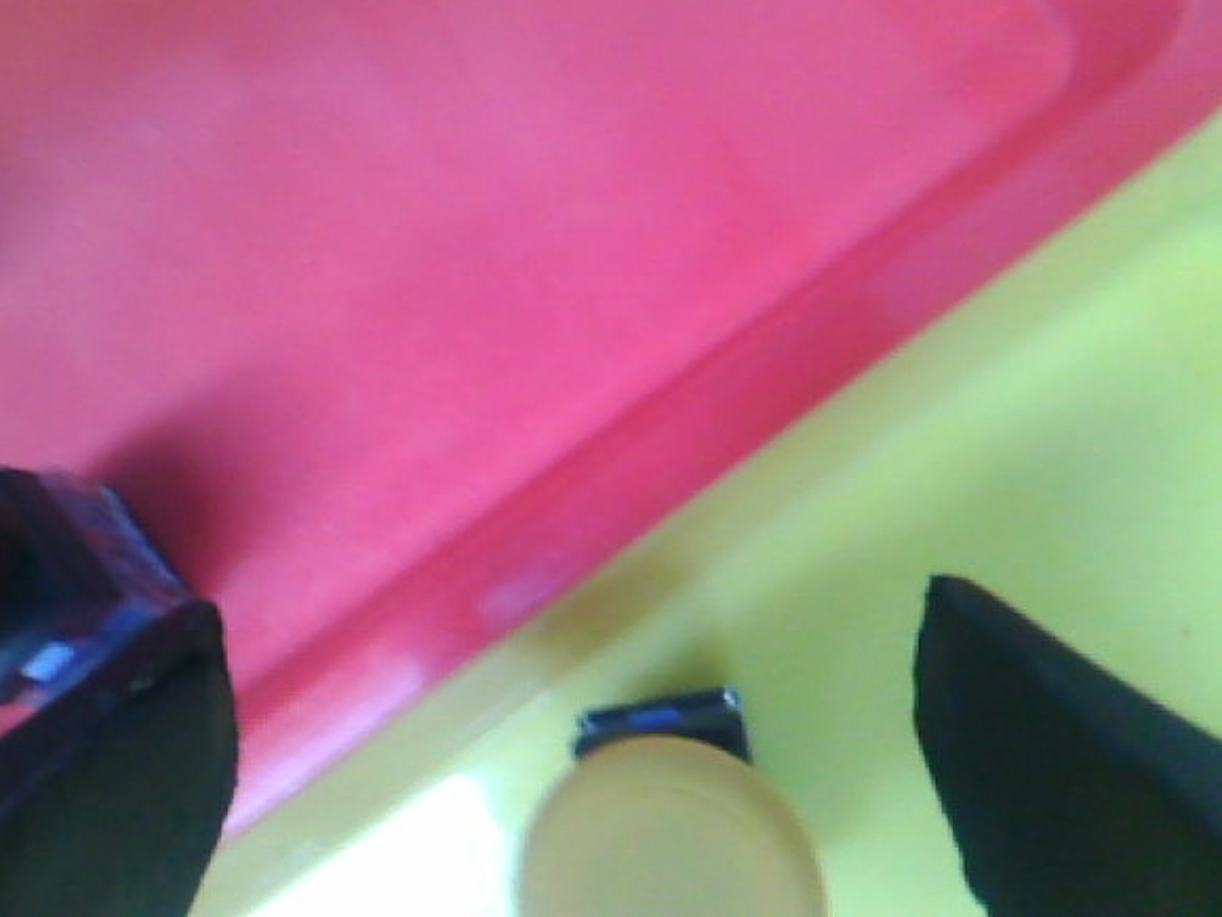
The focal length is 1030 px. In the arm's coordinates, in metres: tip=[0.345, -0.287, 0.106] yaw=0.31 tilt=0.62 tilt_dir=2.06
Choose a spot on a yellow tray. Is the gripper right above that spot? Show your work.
Yellow tray: pixel (1077, 435)
Spot straight below the gripper: (645, 665)
Offset right in the picture ≈ 0.084 m
Offset up in the picture ≈ 0.041 m
Picture right, in the arm's axes = (cos(yaw), sin(yaw)) = (cos(0.31), sin(0.31)) = (0.952, 0.305)
Picture up, in the arm's axes = (-sin(yaw), cos(yaw)) = (-0.305, 0.952)
Move = offset right · picture right + offset up · picture up = 0.084 · (0.952, 0.305) + 0.041 · (-0.305, 0.952) = (0.067, 0.065) m
New position = tip + move = (0.345, -0.287) + (0.067, 0.065) = (0.412, -0.222) m
Length of the move = √(0.067² + 0.065²) = 0.093 m
Lined up (within 0.02 m)? 0.093 ≥ 0.02, so no
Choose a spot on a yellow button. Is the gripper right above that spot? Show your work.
Yellow button: pixel (671, 829)
Spot straight below the gripper: (645, 665)
Offset right in the picture ≈ 0.007 m
Offset up in the picture ≈ -0.019 m
Picture right, in the arm's axes = (cos(yaw), sin(yaw)) = (cos(0.31), sin(0.31)) = (0.952, 0.305)
Picture up, in the arm's axes = (-sin(yaw), cos(yaw)) = (-0.305, 0.952)
Move = offset right · picture right + offset up · picture up = 0.007 · (0.952, 0.305) + (-0.019) · (-0.305, 0.952) = (0.012, -0.016) m
New position = tip + move = (0.345, -0.287) + (0.012, -0.016) = (0.357, -0.303) m
Length of the move = √(0.012² + (-0.016)²) = 0.02000 m
Lined up (within 0.02 m)? 0.02000 ≥ 0.02, so no
